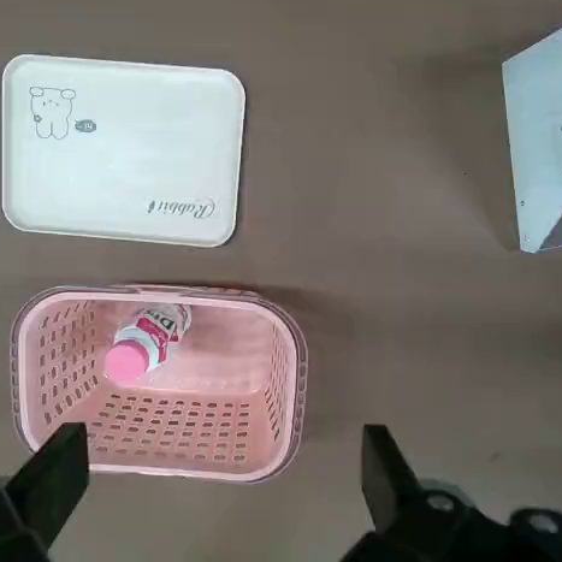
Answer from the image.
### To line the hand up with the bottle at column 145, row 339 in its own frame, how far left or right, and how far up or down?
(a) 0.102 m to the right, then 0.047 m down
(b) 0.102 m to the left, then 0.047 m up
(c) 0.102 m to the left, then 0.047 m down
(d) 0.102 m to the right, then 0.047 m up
(c) 0.102 m to the left, then 0.047 m down

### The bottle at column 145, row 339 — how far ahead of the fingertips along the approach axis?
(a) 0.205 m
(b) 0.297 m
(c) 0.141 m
(b) 0.297 m

